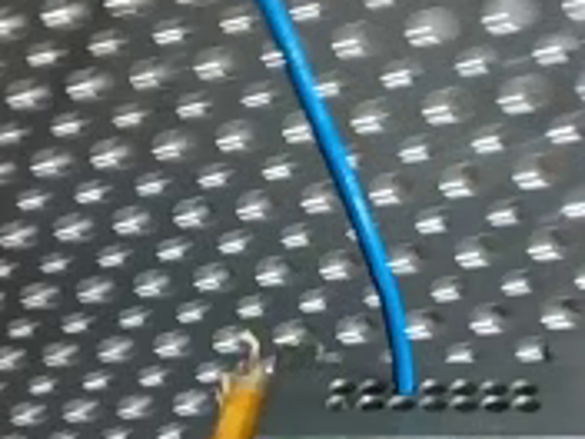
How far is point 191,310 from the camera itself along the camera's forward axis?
12.03 inches

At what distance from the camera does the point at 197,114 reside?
281 mm

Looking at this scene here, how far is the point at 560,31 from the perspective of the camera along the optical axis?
0.24 metres

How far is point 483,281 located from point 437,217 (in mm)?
21

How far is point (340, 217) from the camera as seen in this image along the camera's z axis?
27.7 centimetres

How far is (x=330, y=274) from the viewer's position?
0.926 feet

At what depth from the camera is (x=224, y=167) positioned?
0.28 metres

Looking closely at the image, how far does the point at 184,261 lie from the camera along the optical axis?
11.76 inches

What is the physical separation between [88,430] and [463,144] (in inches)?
6.27

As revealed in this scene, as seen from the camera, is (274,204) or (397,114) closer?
(397,114)

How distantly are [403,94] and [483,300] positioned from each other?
60mm

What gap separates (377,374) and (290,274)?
16.6cm

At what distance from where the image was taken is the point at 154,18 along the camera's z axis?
0.909 feet

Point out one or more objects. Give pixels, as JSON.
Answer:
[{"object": "blue cable", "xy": [324, 134]}]

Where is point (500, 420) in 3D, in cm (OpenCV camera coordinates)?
(2.3, 2.3, 11.0)

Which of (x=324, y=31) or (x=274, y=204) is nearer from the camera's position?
(x=324, y=31)

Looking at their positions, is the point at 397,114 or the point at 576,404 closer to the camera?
the point at 576,404

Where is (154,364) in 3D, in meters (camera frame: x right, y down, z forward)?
(-0.042, 0.045, 0.314)
